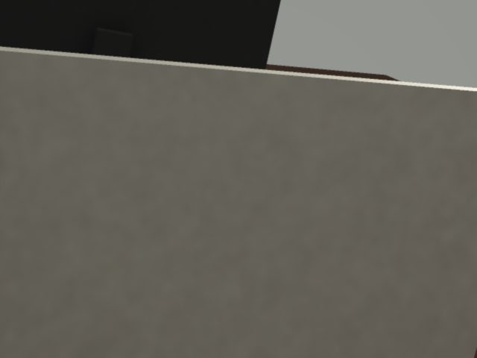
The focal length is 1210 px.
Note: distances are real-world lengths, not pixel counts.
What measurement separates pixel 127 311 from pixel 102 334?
0.143 ft

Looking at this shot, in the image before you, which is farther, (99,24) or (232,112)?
(99,24)

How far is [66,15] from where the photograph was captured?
1860mm

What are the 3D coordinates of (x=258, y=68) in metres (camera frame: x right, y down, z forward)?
(0.033, -0.177, 1.945)

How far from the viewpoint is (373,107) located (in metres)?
1.71

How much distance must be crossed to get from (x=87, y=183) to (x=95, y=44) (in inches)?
16.70

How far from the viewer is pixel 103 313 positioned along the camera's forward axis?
5.151ft

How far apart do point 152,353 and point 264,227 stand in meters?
0.23

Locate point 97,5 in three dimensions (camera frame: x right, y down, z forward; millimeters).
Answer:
(-217, -266, 1865)

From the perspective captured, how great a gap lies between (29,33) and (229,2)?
0.31 meters

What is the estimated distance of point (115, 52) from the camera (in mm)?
1865

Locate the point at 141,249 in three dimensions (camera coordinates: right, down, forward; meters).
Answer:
(-0.126, 0.091, 1.569)

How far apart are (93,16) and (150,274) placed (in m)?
0.48

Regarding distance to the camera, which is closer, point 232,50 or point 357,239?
point 357,239

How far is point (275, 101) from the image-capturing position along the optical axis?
1608mm

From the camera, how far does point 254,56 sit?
1937 millimetres

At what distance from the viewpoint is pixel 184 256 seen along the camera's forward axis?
1612 mm

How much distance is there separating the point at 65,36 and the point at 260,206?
1.465ft

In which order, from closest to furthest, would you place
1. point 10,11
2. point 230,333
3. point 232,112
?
point 232,112 < point 230,333 < point 10,11

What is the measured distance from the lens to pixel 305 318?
1777mm

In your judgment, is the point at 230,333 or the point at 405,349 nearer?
the point at 230,333

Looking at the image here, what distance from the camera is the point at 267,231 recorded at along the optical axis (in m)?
1.68

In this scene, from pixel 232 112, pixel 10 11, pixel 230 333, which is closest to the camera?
pixel 232 112
